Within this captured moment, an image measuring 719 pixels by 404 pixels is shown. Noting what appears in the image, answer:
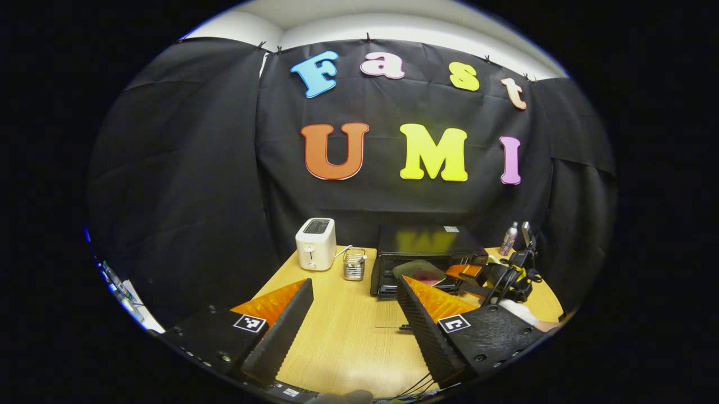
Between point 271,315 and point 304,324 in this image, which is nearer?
point 271,315

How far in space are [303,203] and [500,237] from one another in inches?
42.35

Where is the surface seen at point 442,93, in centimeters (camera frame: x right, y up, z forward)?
(41.5, 63.1, 64.3)

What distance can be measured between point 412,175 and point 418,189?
0.075 meters

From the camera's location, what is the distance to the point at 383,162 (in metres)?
0.751

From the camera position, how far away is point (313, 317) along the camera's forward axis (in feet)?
1.276

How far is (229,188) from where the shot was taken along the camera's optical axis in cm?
58.8

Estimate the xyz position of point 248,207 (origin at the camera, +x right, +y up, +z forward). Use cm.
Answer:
(-48.6, -0.2, 68.8)

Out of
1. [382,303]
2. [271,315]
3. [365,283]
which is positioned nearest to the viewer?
[271,315]

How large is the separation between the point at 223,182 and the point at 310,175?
1.269ft

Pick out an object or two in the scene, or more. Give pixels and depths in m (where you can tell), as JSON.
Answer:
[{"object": "oven", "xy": [424, 241], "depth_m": 0.477}, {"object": "small wire holder", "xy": [354, 264]}, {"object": "wooden table", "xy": [348, 341], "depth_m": 0.314}, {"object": "white toaster", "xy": [316, 244], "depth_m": 0.560}]

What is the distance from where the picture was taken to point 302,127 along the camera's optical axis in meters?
0.727

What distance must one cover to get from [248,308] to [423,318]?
0.106 meters

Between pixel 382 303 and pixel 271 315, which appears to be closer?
pixel 271 315

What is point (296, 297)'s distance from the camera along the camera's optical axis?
0.104m

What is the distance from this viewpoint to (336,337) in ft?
1.073

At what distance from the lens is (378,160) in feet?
2.464

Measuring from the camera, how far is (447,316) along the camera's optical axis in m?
0.075
